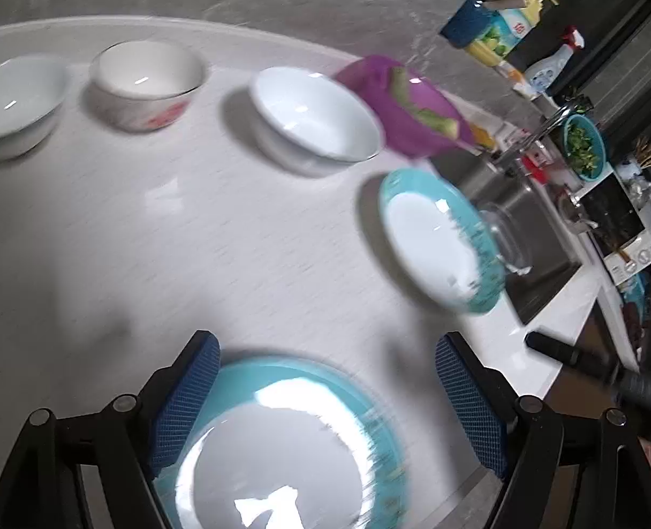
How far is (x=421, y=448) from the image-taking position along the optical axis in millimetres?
294

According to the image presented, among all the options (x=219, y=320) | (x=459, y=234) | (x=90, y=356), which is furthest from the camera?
(x=459, y=234)

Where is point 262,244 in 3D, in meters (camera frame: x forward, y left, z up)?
(0.301, 0.059, 0.018)

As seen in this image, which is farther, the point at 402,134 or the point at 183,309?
the point at 402,134

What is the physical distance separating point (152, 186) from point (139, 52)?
210 mm

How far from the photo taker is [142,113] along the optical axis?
10.50 inches

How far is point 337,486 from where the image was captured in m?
0.241

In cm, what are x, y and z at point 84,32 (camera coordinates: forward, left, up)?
(23.7, 29.1, 27.3)

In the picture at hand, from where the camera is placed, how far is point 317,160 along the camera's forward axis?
34.9 cm

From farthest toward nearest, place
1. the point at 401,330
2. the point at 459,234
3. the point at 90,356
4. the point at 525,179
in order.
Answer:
the point at 525,179
the point at 459,234
the point at 401,330
the point at 90,356

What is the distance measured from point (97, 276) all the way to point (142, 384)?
91mm

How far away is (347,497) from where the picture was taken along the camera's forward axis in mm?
240

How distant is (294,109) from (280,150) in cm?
11.9

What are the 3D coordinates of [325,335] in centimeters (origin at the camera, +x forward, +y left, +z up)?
(29.7, 0.0, -6.5)

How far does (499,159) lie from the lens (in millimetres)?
951

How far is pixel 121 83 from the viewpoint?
285mm

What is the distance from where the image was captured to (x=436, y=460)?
29.6cm

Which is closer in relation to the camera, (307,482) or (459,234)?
(307,482)

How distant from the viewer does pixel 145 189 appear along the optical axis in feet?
0.858

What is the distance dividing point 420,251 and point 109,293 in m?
0.348

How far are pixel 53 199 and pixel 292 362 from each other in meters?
0.254

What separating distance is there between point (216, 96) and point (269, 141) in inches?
4.51

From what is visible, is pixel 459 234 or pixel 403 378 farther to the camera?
pixel 459 234
